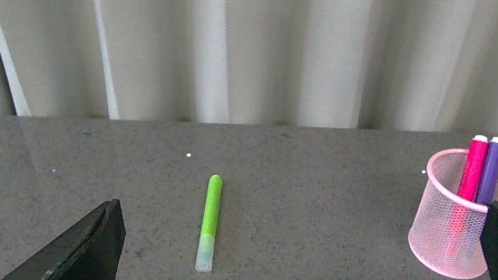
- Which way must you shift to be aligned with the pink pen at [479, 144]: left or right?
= right
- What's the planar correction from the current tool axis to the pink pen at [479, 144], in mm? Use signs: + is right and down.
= (174, 125)
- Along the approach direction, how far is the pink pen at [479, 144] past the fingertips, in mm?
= 229
